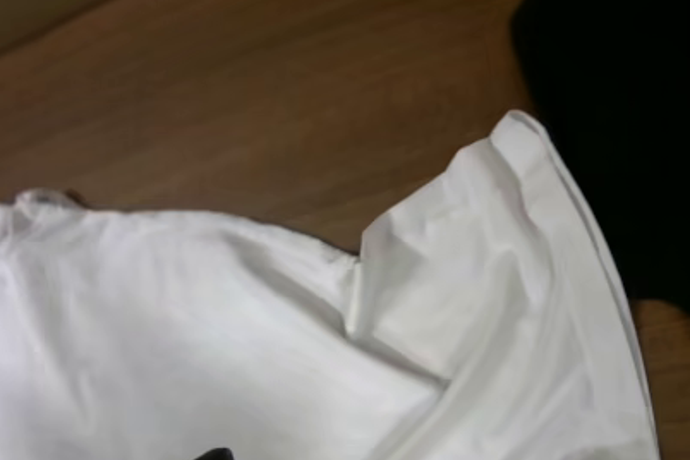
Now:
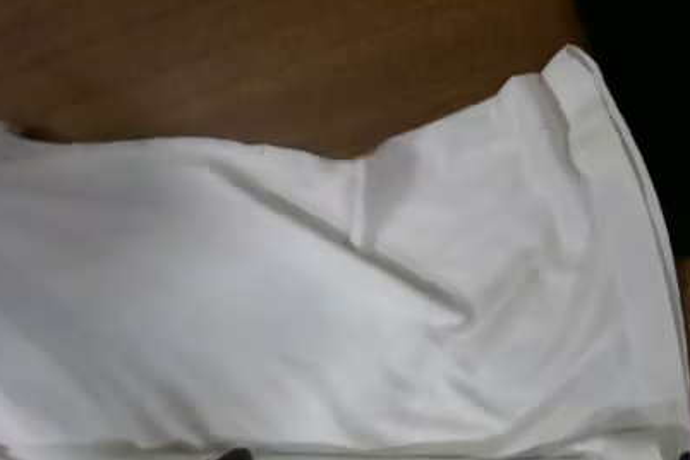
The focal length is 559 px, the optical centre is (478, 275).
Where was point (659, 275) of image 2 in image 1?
[616, 318]
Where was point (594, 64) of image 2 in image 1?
[538, 124]
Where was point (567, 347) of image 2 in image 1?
[532, 393]
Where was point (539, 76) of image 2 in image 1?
[488, 141]
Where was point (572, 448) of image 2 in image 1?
out of view
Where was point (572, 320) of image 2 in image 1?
[536, 366]
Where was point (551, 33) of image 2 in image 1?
[500, 94]
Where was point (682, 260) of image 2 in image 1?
[635, 302]
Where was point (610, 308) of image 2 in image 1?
[571, 352]
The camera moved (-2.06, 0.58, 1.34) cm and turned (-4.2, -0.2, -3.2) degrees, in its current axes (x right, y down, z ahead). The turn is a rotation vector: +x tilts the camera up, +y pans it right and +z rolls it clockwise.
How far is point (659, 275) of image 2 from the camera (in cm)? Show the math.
Match in image 1: (616, 318)
Lens distortion: small
With the camera's turn undone = (616, 318) rotated by (4.2, 0.2, 3.2) degrees = (616, 285)
Parallax in x = 616 − 659 = -43 px
Pixels from centre = 616 − 478 = 138 px
Depth = (focal length × move right − pixels from centre × move ahead) / parallax = (559 × (-2.06) − 138 × 1.34) / (-43) = (-1151.54 − 184.92) / (-43) = -1336.46 / (-43) = 31.1 cm
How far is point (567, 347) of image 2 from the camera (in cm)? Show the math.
Match in image 1: (532, 393)
Lens distortion: small
With the camera's turn undone = (532, 393) rotated by (4.2, 0.2, 3.2) degrees = (528, 354)
Parallax in x = 528 − 567 = -39 px
Pixels from centre = 528 − 478 = 50 px
Depth = (focal length × move right − pixels from centre × move ahead) / parallax = (559 × (-2.06) − 50 × 1.34) / (-39) = (-1151.54 − 67) / (-39) = -1218.54 / (-39) = 31.2 cm
